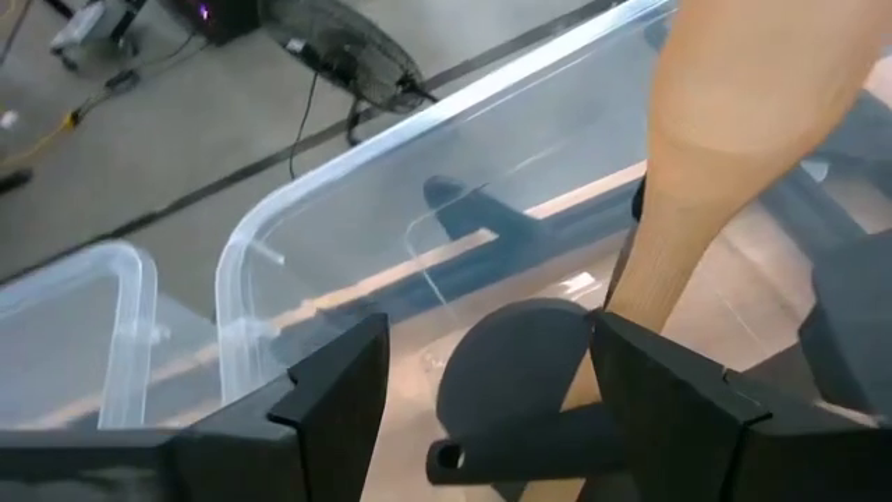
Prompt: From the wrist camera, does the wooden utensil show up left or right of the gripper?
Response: Right

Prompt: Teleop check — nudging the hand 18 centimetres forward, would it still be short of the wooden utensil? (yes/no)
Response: No

